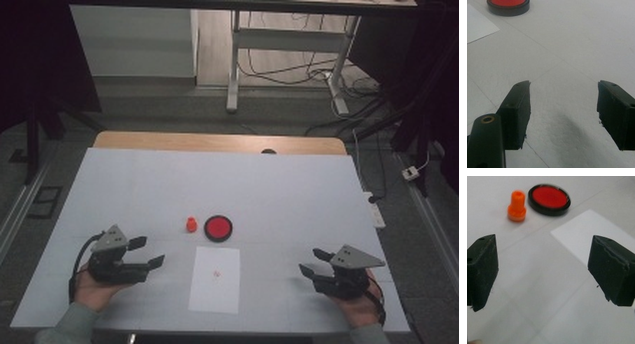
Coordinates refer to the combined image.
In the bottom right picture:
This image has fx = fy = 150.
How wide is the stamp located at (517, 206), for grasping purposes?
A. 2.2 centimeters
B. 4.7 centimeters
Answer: A. 2.2 centimeters
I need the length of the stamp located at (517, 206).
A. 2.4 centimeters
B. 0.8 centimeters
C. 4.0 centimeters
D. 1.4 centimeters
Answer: C. 4.0 centimeters
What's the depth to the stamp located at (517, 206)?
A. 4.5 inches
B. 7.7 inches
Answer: B. 7.7 inches
